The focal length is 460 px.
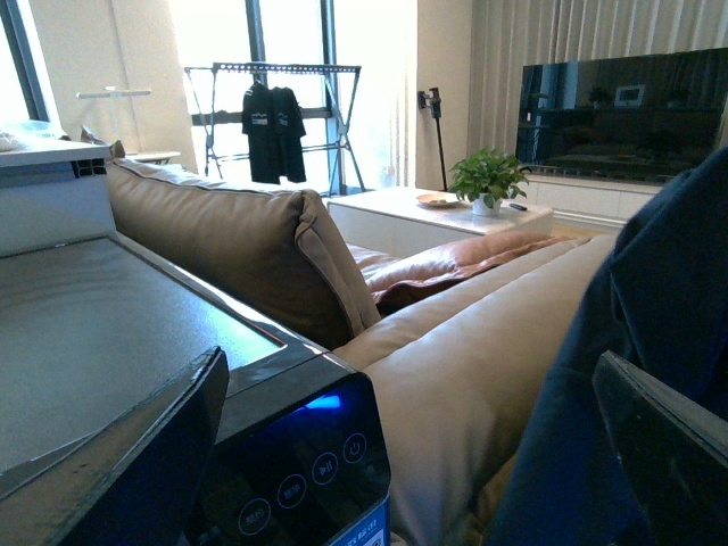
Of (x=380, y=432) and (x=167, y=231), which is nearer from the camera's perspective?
(x=380, y=432)

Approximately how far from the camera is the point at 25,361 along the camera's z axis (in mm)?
313

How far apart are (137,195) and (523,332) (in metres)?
0.802

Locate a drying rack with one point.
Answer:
[290,68]

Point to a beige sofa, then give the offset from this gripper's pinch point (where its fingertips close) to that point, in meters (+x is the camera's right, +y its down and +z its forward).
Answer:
[455,363], offset (0.096, 0.078, 0.419)

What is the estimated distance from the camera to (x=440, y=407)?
463 mm

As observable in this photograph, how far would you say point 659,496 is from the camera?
81 millimetres

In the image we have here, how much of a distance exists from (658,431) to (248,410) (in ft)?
0.655

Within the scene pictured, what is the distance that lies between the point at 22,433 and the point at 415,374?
35.8 cm

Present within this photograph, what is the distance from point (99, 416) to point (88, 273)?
0.973ft

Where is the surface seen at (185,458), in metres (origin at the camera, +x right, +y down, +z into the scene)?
(-0.032, 0.033, 0.082)

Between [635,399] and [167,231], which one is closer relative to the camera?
[635,399]

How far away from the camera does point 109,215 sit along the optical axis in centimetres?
65.5

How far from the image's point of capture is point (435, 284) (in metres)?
0.988

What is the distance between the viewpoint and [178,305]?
0.395 meters

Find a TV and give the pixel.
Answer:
[621,108]

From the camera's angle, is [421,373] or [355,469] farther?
[421,373]

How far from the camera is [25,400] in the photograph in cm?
26.7

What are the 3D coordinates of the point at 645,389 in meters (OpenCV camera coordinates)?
(0.053, 0.021, 0.084)

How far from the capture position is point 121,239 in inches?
23.92

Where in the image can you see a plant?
(488, 180)
